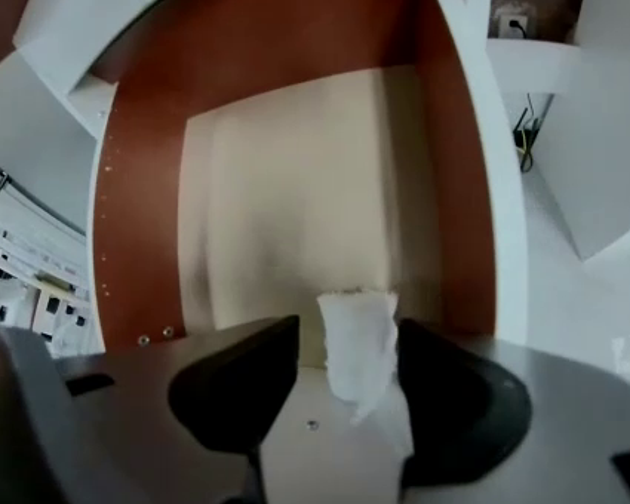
From the viewpoint, the desk drawer at (285, 200) is farther than the spot at pixel (386, 111) by approximately 41 millimeters.
The Euclidean distance from the desk drawer at (285, 200) to the spot at pixel (387, 20) measures 167 millimeters.
Seen from the camera, the spot at pixel (387, 20) lies at a depth of 99 millimeters.
distance from the spot at pixel (386, 111) to the spot at pixel (270, 71) is roughly 112 millimeters
